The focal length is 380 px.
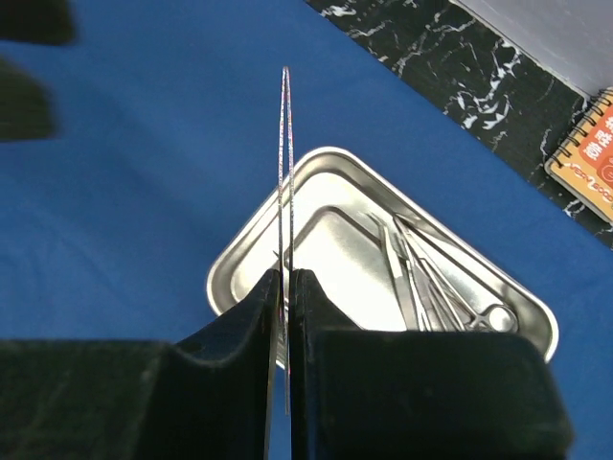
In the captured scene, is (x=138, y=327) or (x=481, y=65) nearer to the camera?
(x=138, y=327)

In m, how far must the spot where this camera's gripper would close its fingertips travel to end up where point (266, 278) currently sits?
0.021

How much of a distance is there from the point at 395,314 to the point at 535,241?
14.0 centimetres

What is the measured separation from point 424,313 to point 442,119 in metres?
0.174

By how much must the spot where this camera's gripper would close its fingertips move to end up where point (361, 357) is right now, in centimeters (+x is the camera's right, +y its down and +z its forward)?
(1.3, -0.6, -11.7)

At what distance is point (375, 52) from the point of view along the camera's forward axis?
0.350 m

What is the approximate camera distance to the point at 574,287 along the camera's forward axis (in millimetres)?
322

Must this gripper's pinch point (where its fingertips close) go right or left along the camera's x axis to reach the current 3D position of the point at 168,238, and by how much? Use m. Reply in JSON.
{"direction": "left", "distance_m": 0.112}

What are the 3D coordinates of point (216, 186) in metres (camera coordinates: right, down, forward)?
(-0.079, -0.041, 0.330)

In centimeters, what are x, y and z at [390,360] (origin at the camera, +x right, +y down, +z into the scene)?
(0.7, 1.1, 3.2)

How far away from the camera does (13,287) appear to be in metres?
0.318

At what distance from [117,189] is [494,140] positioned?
0.342 meters

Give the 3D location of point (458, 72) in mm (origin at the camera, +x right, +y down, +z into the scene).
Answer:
(141, -151, 350)

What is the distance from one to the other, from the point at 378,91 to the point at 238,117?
12.9 cm

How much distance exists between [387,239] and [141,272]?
0.213m

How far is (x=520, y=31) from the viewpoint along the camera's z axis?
352mm

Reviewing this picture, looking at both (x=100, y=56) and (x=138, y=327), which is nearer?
(x=138, y=327)

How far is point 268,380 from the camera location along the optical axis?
0.346 feet

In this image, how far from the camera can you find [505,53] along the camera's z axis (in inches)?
13.88

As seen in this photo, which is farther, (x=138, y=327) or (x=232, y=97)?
(x=232, y=97)

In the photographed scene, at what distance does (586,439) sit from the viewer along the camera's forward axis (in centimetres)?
30.8

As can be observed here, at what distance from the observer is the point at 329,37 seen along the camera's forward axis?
34.6cm

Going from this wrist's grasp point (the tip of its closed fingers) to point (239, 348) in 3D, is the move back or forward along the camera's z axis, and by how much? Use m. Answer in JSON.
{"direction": "back", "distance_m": 0.080}

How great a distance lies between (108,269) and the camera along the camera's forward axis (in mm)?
321

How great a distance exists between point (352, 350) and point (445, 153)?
1.101 feet
